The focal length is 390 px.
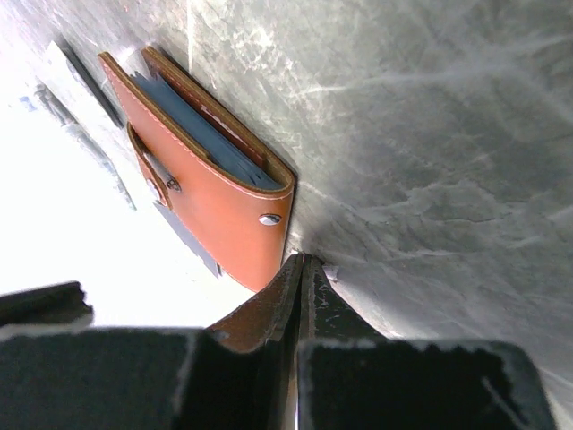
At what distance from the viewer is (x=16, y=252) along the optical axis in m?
0.625

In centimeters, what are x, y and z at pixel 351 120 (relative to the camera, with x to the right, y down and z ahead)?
(1.4, -1.9, 7.9)

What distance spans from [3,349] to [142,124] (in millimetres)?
116

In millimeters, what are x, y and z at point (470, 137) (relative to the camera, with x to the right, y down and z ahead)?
(29, -12, 58)

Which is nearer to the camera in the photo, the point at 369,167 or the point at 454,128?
the point at 454,128

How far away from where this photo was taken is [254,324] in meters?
0.081

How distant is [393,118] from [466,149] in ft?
0.048

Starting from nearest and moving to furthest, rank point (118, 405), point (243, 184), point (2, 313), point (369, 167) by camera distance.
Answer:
point (118, 405)
point (369, 167)
point (243, 184)
point (2, 313)

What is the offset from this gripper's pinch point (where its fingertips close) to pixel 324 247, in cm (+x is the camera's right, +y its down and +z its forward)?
(0.6, -0.7, -1.6)

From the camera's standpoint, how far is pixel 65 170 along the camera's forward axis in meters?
0.672

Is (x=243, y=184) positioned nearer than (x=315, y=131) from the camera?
No

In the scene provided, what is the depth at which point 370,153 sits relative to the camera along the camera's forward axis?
8.0cm

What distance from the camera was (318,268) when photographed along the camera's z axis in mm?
126

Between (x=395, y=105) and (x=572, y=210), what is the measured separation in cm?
3.2

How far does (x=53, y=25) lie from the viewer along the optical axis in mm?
233

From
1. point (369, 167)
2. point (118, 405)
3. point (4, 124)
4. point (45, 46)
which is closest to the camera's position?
point (118, 405)

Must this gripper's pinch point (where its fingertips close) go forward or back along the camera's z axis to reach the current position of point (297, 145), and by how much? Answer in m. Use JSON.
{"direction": "back", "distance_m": 0.047}

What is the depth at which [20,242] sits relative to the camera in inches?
24.79

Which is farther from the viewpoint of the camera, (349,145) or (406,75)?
(349,145)

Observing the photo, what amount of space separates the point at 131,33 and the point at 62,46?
13.9 centimetres

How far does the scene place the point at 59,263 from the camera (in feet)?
2.107

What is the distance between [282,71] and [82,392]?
7.3 centimetres

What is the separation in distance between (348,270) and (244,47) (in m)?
0.077

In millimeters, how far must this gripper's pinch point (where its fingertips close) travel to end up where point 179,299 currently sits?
594

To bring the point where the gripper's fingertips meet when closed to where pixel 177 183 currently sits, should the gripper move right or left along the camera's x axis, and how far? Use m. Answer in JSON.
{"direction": "left", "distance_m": 0.051}

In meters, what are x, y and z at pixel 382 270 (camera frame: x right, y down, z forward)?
(0.028, 0.016, 0.111)

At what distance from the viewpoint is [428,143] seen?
66mm
